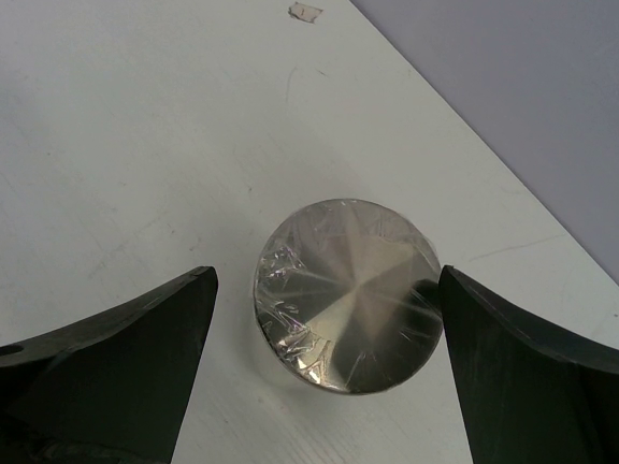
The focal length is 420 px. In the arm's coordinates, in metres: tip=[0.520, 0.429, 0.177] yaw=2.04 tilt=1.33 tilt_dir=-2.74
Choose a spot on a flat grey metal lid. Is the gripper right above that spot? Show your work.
Flat grey metal lid: at (349, 295)
Spot straight below the gripper: (326, 278)
Gap right in the picture ≈ 0.007 m
Gap up in the picture ≈ -0.008 m
Picture right, in the arm's axes = (cos(yaw), sin(yaw)) = (cos(2.04), sin(2.04)) = (-0.452, 0.892)
Picture up, in the arm's axes = (-sin(yaw), cos(yaw)) = (-0.892, -0.452)
Move = gap right · picture right + gap up · picture up = 0.007 · (-0.452, 0.892) + (-0.008) · (-0.892, -0.452) = (0.004, 0.010) m
Goal = tip + move = (0.520, 0.429) + (0.004, 0.010) = (0.524, 0.439) m
Distance to move = √(0.004² + 0.010²) = 0.011 m
Lined up (within 0.02 m)? 0.011 < 0.02, so yes
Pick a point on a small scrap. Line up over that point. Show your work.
Small scrap: at (305, 12)
Spot straight below the gripper: (326, 278)
Gap right in the picture ≈ 0.001 m
Gap up in the picture ≈ 0.300 m
Picture right, in the arm's axes = (cos(yaw), sin(yaw)) = (cos(2.04), sin(2.04)) = (-0.452, 0.892)
Picture up, in the arm's axes = (-sin(yaw), cos(yaw)) = (-0.892, -0.452)
Move = gap right · picture right + gap up · picture up = 0.001 · (-0.452, 0.892) + 0.300 · (-0.892, -0.452) = (-0.268, -0.135) m
Goal = tip + move = (0.520, 0.429) + (-0.268, -0.135) = (0.252, 0.294) m
Distance to move = √((-0.268)² + (-0.135)²) = 0.300 m
Lined up before moving (within 0.02 m)? 0.300 ≥ 0.02, so no
